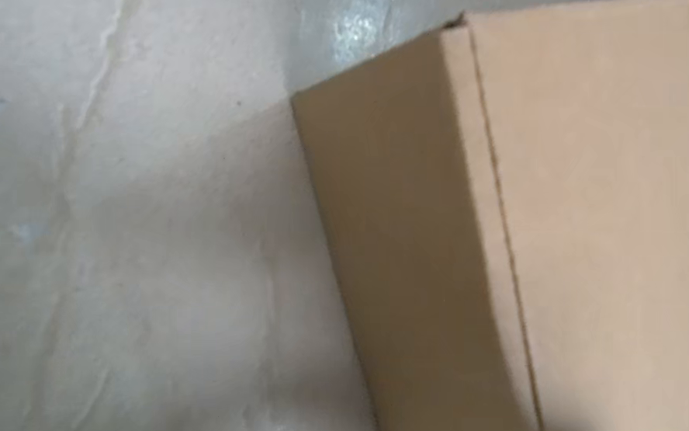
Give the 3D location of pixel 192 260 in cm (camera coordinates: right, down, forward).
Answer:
(-2.9, 0.9, 10.8)

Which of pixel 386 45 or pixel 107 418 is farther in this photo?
pixel 386 45

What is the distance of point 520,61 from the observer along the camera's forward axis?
0.084m

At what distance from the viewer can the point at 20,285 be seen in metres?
0.094

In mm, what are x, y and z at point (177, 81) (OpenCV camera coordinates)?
(-32, -24, 108)

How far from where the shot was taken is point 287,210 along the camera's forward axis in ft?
0.391

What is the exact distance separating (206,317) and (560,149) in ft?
0.247

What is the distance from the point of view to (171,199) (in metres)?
0.107

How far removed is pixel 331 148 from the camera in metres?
0.111

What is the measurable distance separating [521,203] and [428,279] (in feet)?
0.071

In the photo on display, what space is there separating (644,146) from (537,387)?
5.8 cm

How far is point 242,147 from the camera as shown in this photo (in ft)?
0.376

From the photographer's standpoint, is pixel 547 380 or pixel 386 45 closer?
pixel 547 380

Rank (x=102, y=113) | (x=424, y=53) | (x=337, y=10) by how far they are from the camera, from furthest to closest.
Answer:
(x=337, y=10)
(x=102, y=113)
(x=424, y=53)

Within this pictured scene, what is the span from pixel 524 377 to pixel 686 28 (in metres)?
0.096

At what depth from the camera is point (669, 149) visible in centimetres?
11.5

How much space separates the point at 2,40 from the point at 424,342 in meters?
0.087

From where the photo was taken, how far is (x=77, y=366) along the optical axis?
3.83 inches

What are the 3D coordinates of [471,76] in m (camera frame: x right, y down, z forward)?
(0.020, -0.020, 0.079)

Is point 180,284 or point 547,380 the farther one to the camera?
point 180,284

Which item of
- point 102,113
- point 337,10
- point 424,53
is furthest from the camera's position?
point 337,10

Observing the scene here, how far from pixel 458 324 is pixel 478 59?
42 millimetres

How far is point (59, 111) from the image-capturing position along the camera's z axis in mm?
98
